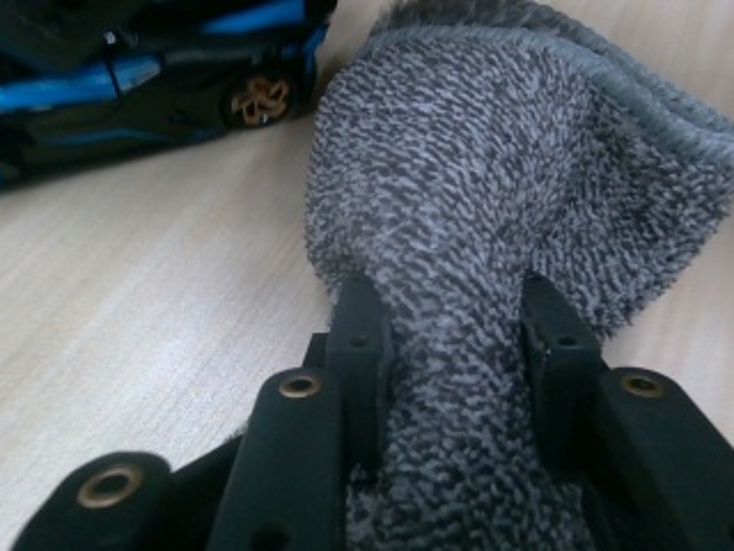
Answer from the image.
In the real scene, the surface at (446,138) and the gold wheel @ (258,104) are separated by 73mm, point to point.
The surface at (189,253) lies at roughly 131mm from the camera.
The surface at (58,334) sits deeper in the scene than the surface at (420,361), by 48mm.
